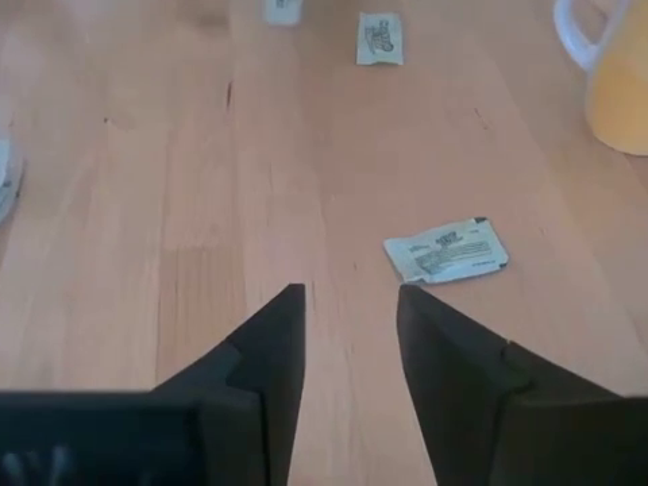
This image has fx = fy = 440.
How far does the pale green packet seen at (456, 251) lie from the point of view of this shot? 23.3 cm
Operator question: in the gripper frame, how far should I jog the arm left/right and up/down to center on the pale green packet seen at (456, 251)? Right: 6.6 cm / down: 3.1 cm
